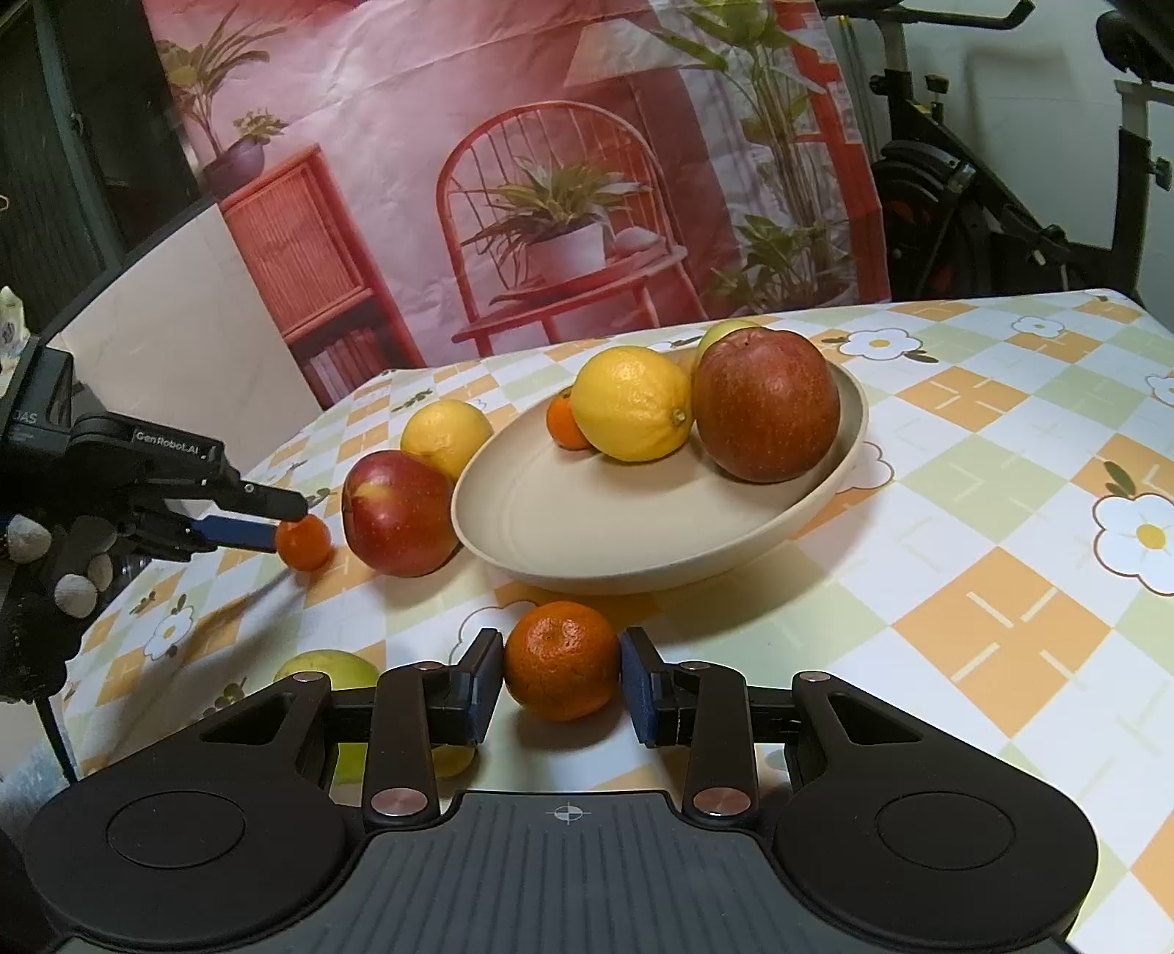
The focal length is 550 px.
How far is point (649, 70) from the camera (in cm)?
74.0
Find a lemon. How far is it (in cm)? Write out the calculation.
Location: (629, 395)
Endpoints: (631, 346), (631, 461)
Span in the image = 461 − 346 = 115 px
True span ≈ 5.3 cm
Depth = focal length × true span ÷ span in the image = 550 × 5.3 ÷ 115 = 25.3 cm
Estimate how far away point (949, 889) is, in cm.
3.5
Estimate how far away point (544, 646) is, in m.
0.13
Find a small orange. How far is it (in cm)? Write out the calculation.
Location: (560, 664)
Endpoints: (561, 601), (561, 721)
Span in the image = 721 − 601 = 120 px
True span ≈ 3.1 cm
Depth = focal length × true span ÷ span in the image = 550 × 3.1 ÷ 120 = 14.2 cm
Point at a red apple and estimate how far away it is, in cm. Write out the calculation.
Location: (397, 525)
Endpoints: (394, 450), (404, 577)
Span in the image = √((404 − 394)² + (577 − 450)²) = 127 px
True span ≈ 6.1 cm
Depth = focal length × true span ÷ span in the image = 550 × 6.1 ÷ 127 = 26.4 cm
